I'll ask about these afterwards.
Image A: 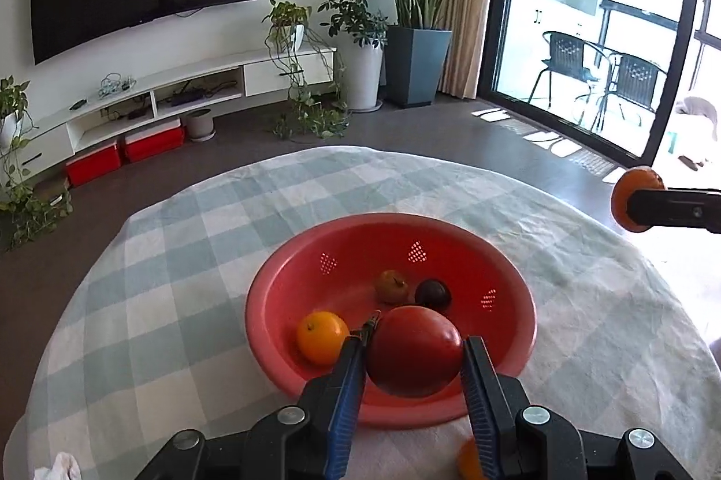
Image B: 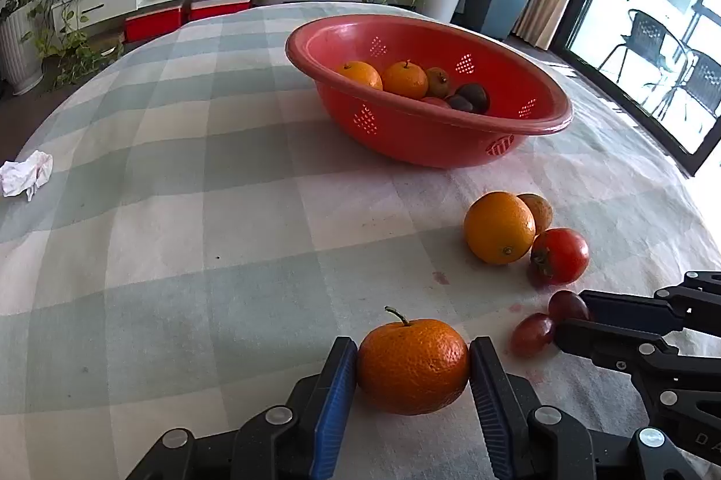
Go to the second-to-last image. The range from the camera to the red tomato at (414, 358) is 4.2 inches.
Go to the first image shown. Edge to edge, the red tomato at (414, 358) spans 1.2 inches.
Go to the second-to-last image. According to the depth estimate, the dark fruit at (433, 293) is 11.5 inches from the camera.
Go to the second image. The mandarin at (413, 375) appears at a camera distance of 4.1 inches.
